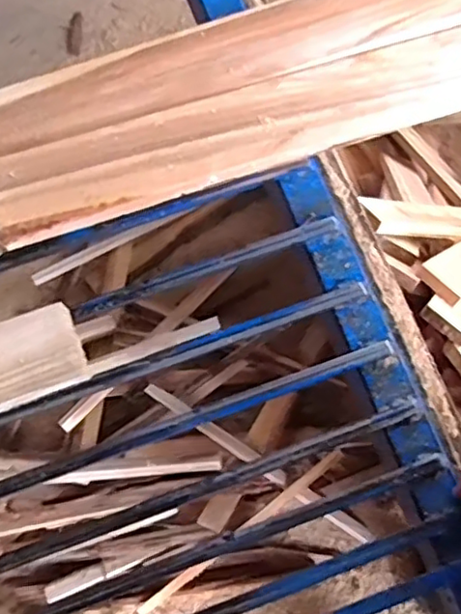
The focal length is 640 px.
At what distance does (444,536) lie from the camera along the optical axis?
1.522 feet

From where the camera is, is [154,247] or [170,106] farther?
[154,247]

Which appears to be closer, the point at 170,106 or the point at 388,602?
the point at 388,602

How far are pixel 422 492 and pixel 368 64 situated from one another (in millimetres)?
384

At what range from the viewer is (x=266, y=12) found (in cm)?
60.8

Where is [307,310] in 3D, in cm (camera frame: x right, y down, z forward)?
(6.6, 0.4, 53.6)

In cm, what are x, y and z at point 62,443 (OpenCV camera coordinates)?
(-33.1, 27.6, 128.3)

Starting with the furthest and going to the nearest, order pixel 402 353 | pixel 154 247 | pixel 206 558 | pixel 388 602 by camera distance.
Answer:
pixel 154 247 → pixel 206 558 → pixel 402 353 → pixel 388 602

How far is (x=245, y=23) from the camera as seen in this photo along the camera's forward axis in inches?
23.74

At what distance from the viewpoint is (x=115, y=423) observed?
50.38 inches

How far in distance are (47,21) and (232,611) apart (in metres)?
1.676

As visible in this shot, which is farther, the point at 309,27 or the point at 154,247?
the point at 154,247

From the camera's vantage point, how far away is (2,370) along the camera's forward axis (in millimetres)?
499

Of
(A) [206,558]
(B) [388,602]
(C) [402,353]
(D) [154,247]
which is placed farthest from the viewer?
(D) [154,247]

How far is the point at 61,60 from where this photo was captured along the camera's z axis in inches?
65.26

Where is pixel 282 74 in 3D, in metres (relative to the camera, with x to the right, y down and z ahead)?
(0.048, -0.205, 0.584)

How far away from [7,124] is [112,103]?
9.2 cm

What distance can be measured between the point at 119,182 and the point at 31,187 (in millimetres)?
70

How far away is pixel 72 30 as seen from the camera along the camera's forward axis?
1.668 meters

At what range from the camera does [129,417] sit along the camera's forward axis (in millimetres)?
1269

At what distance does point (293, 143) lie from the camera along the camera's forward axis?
0.568m

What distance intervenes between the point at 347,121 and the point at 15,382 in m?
0.357

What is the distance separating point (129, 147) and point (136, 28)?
125.2cm
